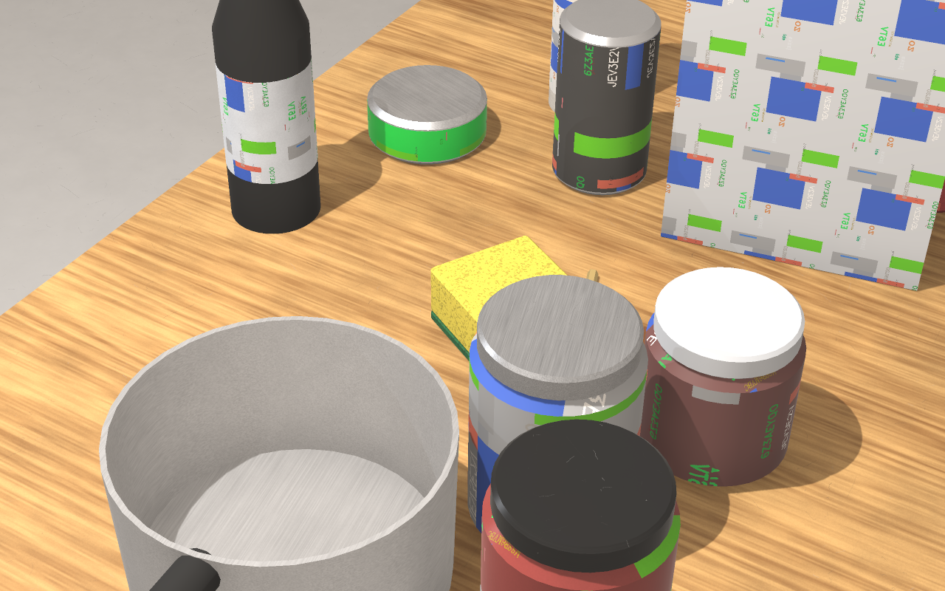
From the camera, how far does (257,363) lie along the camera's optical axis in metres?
0.804

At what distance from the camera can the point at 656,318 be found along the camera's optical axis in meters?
0.801

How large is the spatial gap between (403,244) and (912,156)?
0.324 m

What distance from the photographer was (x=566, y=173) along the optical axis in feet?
3.421

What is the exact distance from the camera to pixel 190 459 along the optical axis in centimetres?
81.6

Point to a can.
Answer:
(427, 114)

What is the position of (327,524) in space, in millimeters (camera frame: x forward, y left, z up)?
(803, 76, -120)

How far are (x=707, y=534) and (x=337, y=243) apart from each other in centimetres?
33.0

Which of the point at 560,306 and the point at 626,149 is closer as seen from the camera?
the point at 560,306

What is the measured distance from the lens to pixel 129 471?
0.763 m

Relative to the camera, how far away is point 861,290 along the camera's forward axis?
3.174 feet

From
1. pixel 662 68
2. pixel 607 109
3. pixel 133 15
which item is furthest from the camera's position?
pixel 133 15

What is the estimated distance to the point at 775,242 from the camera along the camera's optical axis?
0.981 meters

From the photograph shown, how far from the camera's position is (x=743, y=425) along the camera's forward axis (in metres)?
0.797

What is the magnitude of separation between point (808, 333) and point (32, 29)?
2.026 metres

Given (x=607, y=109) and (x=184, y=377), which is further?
(x=607, y=109)

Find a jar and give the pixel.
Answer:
(579, 512)

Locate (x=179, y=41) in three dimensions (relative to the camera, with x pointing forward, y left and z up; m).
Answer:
(2.621, 0.504, 0.437)

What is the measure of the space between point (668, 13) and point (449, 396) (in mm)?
599
